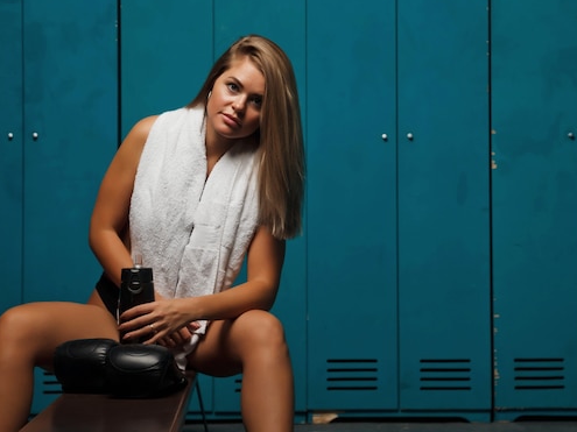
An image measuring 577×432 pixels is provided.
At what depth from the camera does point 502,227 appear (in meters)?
3.06

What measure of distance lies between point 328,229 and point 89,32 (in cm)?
107

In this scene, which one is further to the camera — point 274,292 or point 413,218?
point 413,218

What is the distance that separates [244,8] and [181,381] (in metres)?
1.82

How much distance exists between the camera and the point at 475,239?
3.06 m

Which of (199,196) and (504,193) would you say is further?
(504,193)

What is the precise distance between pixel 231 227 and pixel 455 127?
1440 mm

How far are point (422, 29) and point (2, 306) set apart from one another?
1739mm

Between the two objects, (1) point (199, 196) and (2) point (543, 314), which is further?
(2) point (543, 314)

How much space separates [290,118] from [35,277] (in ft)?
4.99

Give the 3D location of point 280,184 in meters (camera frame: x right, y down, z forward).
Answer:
(-0.02, -0.07, 1.84)

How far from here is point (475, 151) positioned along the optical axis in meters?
3.06

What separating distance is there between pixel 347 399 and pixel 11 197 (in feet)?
4.42

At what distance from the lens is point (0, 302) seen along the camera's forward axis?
3.00m

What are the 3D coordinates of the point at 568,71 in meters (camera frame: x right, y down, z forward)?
(0.99, -0.51, 3.08)

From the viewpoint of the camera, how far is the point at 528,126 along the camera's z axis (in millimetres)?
3069

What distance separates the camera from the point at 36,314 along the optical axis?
1.54m

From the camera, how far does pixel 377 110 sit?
3060mm

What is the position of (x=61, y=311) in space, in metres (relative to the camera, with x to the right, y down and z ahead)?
(-0.42, 0.17, 1.61)

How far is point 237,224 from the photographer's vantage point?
1.86 metres

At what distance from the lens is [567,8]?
121 inches
